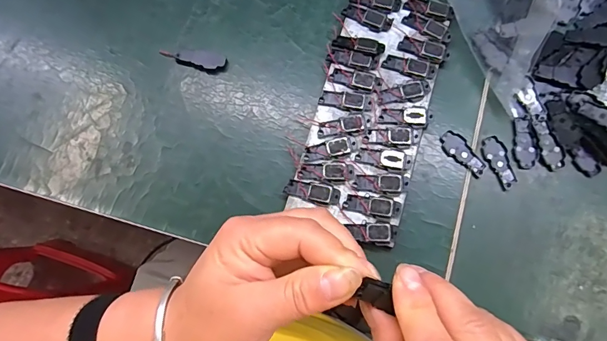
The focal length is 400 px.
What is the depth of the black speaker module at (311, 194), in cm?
28.3
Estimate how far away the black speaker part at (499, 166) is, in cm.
29.0
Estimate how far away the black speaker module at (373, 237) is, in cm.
27.5
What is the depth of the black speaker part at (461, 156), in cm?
29.2
